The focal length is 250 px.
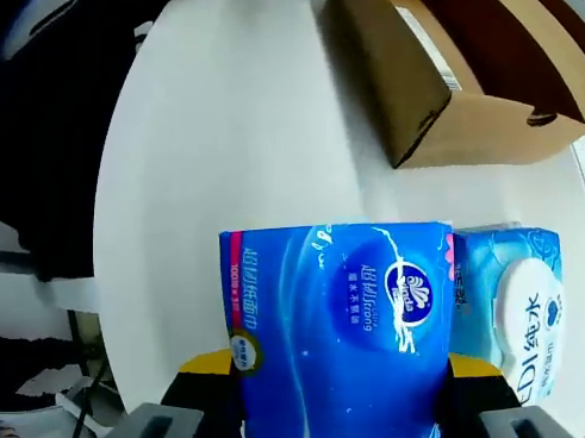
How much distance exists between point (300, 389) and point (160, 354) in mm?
148

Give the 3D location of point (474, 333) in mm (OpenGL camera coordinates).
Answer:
(93, -59, -95)

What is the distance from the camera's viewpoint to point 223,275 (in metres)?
0.091

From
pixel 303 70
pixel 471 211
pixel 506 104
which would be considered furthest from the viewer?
pixel 303 70

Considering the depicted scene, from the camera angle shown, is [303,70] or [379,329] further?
[303,70]

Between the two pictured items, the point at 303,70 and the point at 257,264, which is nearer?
the point at 257,264

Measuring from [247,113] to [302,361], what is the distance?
184 mm

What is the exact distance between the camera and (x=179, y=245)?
0.175 metres

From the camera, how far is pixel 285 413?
7.2cm

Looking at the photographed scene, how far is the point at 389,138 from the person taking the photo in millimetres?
178

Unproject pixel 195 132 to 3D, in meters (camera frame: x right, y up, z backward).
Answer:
(-0.083, 0.074, -0.194)

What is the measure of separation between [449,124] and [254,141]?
136mm

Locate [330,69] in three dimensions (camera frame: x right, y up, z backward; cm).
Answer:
(2.9, 13.7, -19.8)

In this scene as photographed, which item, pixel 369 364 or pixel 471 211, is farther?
pixel 471 211

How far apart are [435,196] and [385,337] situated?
13.5 cm

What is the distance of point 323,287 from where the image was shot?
0.080 metres

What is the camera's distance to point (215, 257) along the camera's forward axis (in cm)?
17.1

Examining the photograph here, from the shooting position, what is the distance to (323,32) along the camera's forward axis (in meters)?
0.212

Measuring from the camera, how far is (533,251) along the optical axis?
0.099 metres

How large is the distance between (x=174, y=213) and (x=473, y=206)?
23.5cm

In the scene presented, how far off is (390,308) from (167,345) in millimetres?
171

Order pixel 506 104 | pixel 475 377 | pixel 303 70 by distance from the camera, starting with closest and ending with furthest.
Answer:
pixel 475 377
pixel 506 104
pixel 303 70

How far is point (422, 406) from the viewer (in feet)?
0.208
